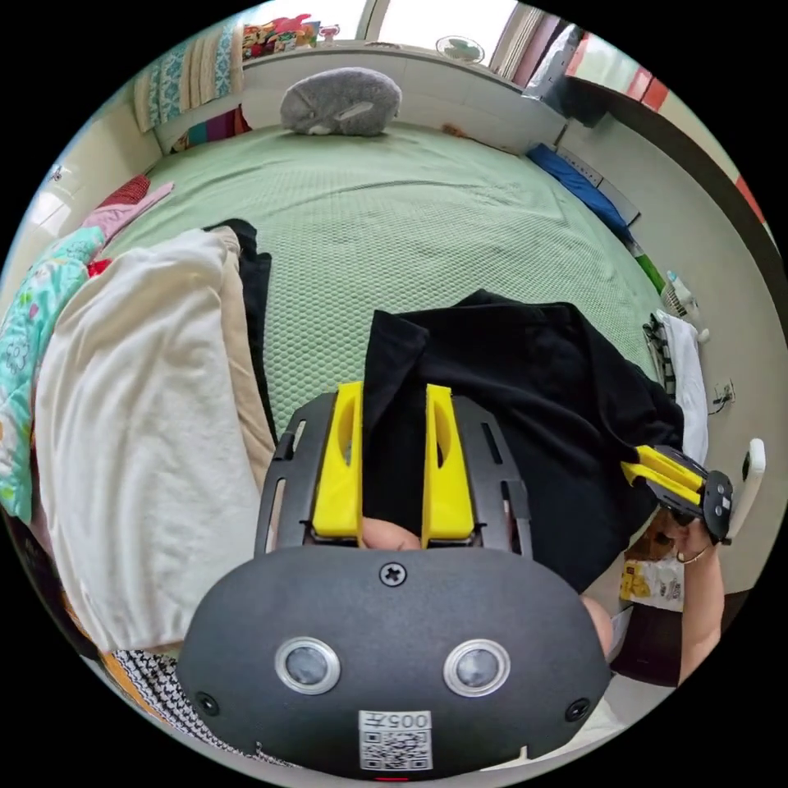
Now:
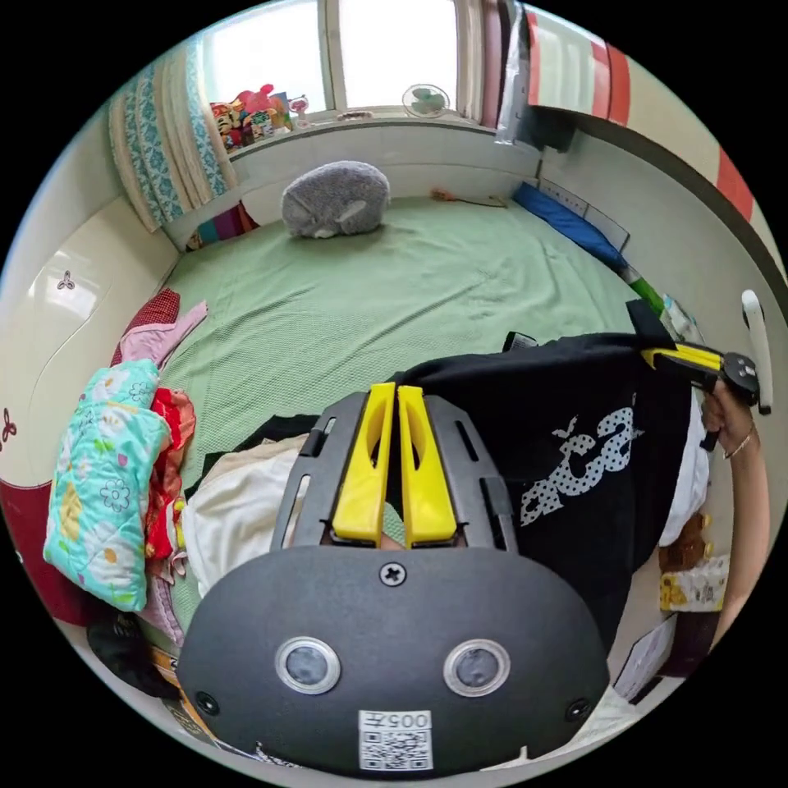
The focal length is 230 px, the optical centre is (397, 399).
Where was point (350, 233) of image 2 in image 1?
[347, 133]
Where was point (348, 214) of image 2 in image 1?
[351, 113]
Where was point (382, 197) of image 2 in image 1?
[392, 104]
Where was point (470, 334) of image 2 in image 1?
[471, 209]
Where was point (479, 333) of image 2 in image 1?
[482, 212]
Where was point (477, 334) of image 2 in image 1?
[479, 212]
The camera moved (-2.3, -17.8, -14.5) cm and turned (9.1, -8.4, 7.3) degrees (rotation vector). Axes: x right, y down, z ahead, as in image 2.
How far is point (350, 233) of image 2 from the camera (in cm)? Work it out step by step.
In image 1: (347, 133)
Lens distortion: too large to triangulate
Depth by eye ≈ 80.9 cm
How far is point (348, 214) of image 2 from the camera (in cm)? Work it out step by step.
In image 1: (351, 113)
Lens distortion: too large to triangulate
Depth by eye ≈ 72.5 cm
